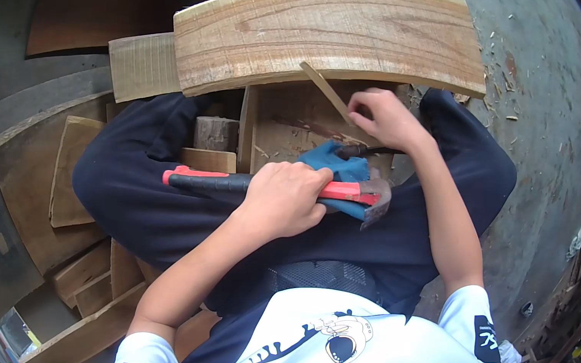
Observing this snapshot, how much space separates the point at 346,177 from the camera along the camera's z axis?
33.5 cm

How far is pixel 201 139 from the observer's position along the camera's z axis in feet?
1.72

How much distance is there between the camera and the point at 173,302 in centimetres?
23.9

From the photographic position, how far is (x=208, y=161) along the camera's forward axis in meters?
0.51

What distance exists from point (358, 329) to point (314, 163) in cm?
26.3

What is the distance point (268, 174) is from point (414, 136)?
0.21m

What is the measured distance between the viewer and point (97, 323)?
1.372ft

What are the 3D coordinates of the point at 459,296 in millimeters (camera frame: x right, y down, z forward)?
(246, 156, 242)

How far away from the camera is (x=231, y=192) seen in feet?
1.04

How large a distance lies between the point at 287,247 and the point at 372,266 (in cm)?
14.6

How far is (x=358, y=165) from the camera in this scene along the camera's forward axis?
1.080 ft

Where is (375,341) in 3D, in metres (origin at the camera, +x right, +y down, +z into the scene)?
(0.089, 0.156, 0.183)

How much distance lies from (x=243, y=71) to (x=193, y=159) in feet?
0.90

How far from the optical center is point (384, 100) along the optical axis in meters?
0.31

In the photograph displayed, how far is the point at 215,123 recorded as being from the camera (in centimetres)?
51.5

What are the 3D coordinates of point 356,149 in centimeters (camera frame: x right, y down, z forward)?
(13.1, -6.4, 45.5)

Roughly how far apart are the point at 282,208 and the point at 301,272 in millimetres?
112
